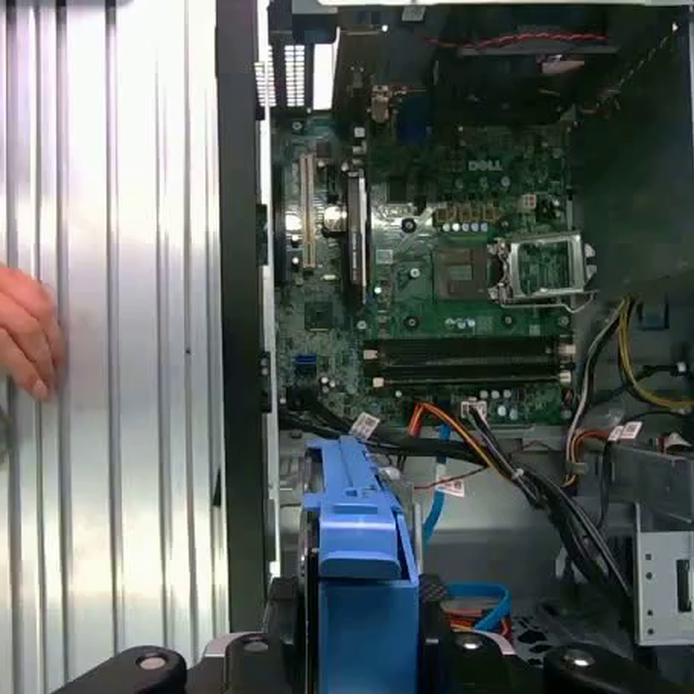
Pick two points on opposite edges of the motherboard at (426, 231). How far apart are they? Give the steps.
True size ~ 20.2 cm
Opposite edges: (424, 399), (428, 139)
Size in pixels = sqrt((428 - 424)**2 + (399 - 139)**2) = 260 px
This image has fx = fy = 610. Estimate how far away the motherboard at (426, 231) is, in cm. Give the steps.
Depth = focal length * true size / size in pixels = 610 * 20.2 / 260 = 47.4 cm
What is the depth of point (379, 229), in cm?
46.5
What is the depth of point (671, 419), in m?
0.451
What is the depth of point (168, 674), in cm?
10.3
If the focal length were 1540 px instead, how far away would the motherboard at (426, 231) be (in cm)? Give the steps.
Depth = focal length * true size / size in pixels = 1540 * 20.2 / 260 = 119.6 cm
